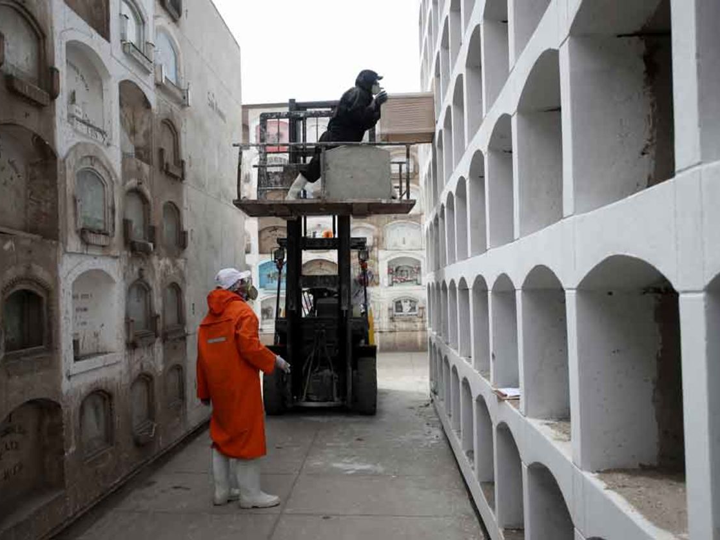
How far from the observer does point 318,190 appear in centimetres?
570

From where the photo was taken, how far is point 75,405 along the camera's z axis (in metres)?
3.50

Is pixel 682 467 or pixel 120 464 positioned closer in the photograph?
pixel 682 467

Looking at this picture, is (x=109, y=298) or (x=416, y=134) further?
(x=416, y=134)

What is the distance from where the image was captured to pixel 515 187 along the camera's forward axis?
7.87 ft

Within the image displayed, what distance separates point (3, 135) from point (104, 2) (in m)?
1.55

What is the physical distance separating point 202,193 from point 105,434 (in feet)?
9.37

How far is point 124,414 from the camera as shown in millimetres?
4179

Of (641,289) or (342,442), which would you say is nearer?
(641,289)

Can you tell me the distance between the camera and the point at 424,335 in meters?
13.3

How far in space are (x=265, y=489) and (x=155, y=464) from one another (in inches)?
45.0

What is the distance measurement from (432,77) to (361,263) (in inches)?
96.6

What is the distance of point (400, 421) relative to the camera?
6290 millimetres

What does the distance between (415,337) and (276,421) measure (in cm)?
730

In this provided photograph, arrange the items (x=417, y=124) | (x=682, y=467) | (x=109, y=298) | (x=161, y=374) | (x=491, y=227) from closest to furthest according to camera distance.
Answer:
(x=682, y=467) < (x=491, y=227) < (x=109, y=298) < (x=161, y=374) < (x=417, y=124)

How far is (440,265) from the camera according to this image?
5.84m

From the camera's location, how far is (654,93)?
1.71m

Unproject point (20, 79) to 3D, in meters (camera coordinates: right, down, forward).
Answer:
(-1.79, -1.00, 2.93)

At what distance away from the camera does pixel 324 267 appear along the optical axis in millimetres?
13504

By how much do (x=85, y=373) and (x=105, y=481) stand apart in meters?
0.81

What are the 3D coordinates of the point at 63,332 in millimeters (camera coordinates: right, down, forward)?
(-1802, 382, 3390)

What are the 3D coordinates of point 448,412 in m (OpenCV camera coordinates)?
(0.84, 1.34, 5.36)

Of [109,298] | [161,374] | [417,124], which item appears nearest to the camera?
[109,298]
